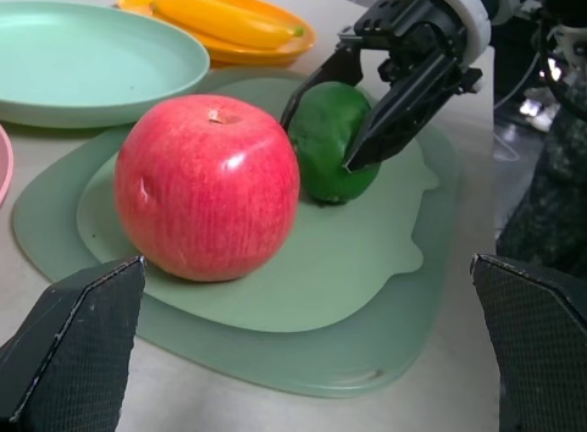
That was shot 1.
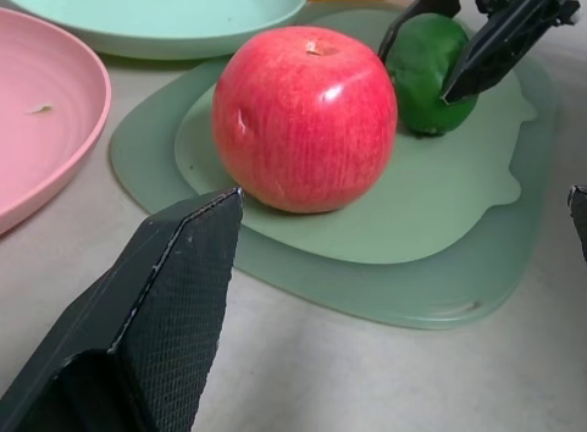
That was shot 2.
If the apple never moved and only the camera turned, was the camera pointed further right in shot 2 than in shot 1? No
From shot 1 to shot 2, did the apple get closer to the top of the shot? Yes
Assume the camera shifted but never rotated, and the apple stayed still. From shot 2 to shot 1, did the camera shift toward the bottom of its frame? No
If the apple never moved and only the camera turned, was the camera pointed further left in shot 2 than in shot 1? Yes
